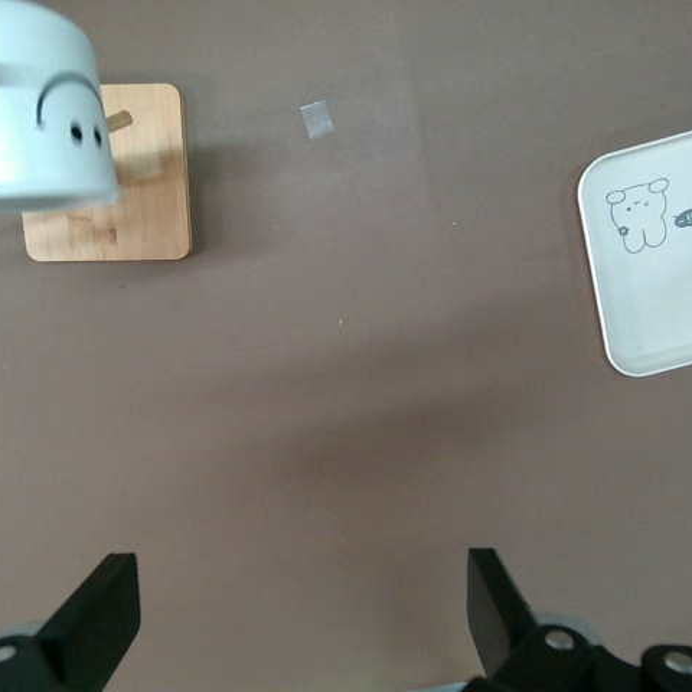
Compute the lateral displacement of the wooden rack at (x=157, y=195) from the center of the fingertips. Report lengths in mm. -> 163 millimetres to the left
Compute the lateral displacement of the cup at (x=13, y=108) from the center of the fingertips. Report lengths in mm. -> 136 millimetres to the left
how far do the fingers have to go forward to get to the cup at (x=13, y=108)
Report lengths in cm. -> 9.7 centimetres
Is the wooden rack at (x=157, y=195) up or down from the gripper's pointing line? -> up
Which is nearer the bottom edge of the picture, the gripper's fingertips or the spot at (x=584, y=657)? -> the spot at (x=584, y=657)
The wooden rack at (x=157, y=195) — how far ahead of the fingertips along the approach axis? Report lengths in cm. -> 37.4 centimetres
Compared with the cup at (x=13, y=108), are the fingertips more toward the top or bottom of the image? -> bottom
